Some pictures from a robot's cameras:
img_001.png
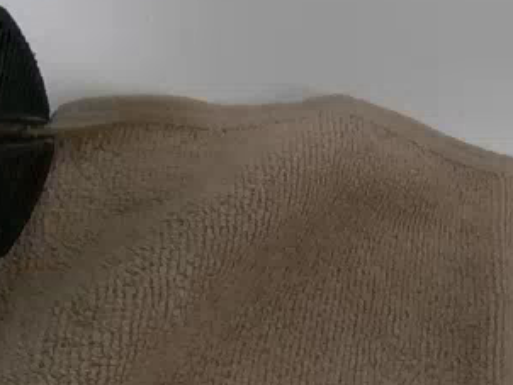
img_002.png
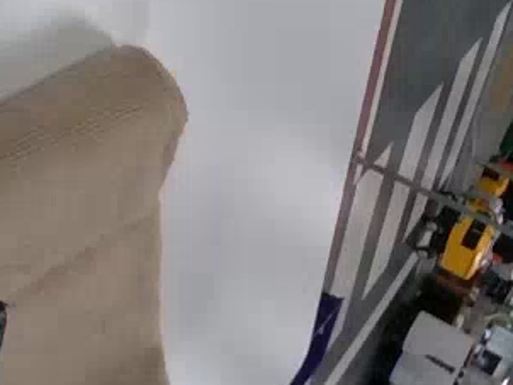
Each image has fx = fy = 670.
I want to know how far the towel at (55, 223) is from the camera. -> 31.4 centimetres.
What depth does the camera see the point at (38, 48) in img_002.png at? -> 28.9 centimetres.
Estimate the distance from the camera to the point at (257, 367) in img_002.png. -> 82.8 centimetres.
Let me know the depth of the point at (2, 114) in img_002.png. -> 28.2 centimetres.
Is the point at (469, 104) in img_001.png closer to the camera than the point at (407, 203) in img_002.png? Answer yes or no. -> Yes.
